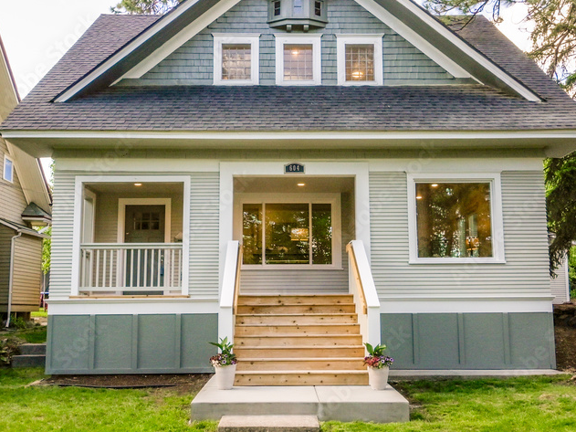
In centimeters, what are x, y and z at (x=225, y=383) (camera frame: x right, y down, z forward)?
(-73, 197, 689)

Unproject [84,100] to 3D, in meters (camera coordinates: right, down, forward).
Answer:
(-3.26, -1.84, 9.41)

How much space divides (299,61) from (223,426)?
264 inches

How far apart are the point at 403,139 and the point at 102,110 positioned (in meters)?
4.63

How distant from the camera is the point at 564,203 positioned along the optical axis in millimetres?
12661

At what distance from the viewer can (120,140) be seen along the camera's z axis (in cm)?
865

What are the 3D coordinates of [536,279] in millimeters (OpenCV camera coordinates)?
(3739, 950, 8848)

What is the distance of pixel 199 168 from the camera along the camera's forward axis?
9.09m

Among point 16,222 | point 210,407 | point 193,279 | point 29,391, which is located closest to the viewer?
point 210,407

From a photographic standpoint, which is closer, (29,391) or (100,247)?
(29,391)

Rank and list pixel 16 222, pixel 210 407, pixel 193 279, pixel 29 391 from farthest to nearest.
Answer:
pixel 16 222 → pixel 193 279 → pixel 29 391 → pixel 210 407

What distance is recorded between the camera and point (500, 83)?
9704 millimetres

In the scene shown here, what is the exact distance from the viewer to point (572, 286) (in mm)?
25759

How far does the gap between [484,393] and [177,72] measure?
6.97 meters

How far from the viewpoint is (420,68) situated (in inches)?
401

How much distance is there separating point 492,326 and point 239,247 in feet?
12.9

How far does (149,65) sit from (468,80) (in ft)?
18.0

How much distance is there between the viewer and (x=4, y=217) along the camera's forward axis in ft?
52.4

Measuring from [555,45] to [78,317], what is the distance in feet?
38.8

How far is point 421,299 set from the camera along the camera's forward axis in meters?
8.80

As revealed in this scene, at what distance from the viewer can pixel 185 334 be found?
8616mm

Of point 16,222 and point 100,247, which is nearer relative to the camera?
point 100,247

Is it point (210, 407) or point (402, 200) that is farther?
point (402, 200)
